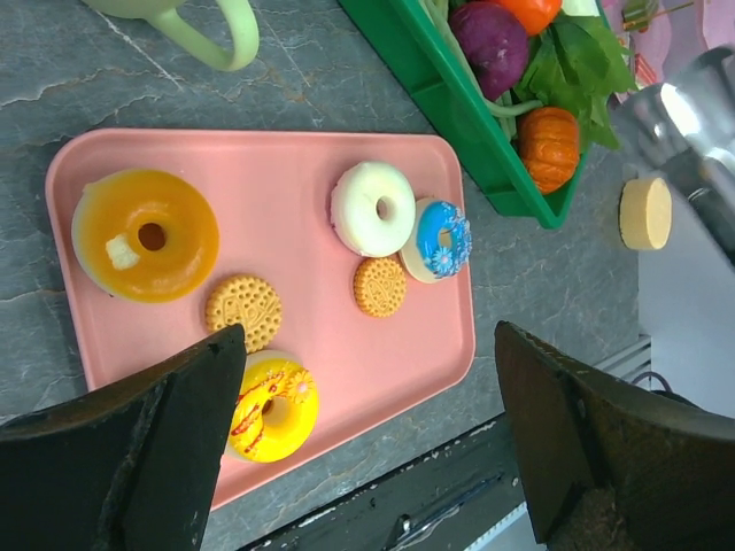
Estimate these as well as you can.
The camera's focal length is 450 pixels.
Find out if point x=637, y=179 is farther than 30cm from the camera Yes.
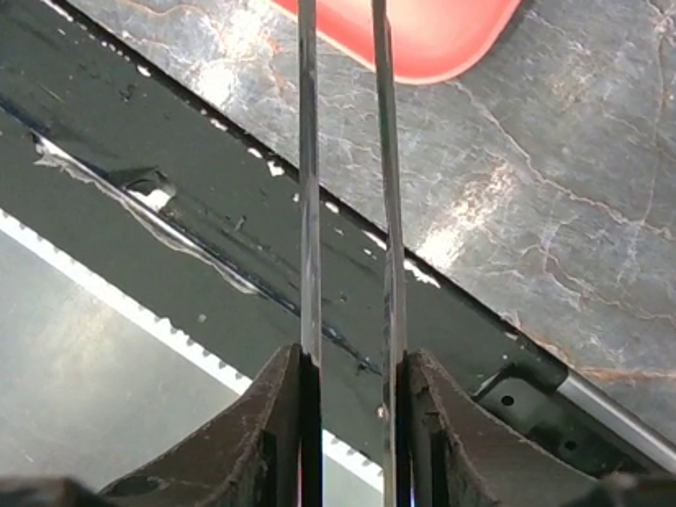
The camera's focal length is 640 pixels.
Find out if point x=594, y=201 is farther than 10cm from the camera Yes.
